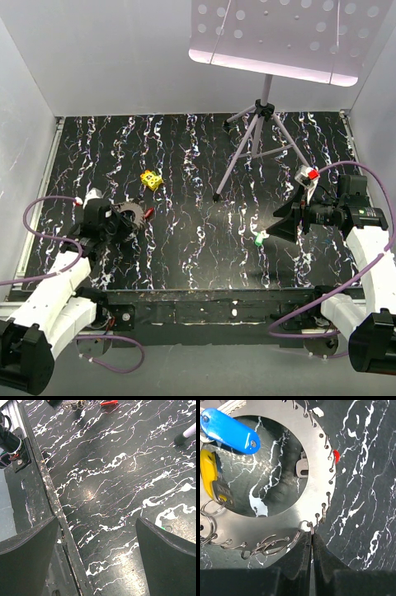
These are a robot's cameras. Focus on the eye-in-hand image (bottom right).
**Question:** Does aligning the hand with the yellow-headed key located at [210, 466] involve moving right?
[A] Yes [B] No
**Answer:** [B]

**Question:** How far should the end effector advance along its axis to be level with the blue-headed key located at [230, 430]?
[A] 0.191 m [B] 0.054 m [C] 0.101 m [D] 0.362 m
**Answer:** [B]

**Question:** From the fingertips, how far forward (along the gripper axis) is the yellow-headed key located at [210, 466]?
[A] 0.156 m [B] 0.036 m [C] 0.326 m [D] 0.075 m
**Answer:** [B]

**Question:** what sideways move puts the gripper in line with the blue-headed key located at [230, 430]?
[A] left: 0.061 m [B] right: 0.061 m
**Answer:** [A]

